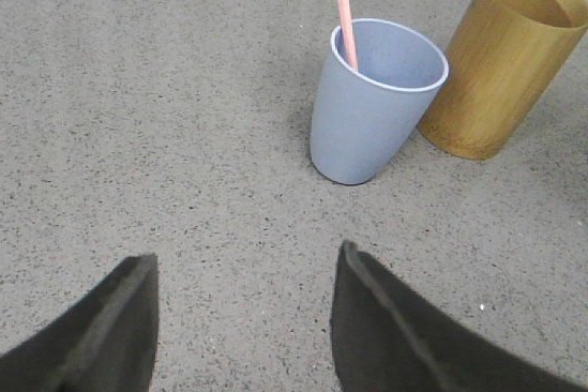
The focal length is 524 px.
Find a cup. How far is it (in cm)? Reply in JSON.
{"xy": [368, 104], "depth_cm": 32.9}
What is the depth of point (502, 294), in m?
0.356
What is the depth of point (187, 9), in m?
0.535
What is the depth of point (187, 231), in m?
0.350
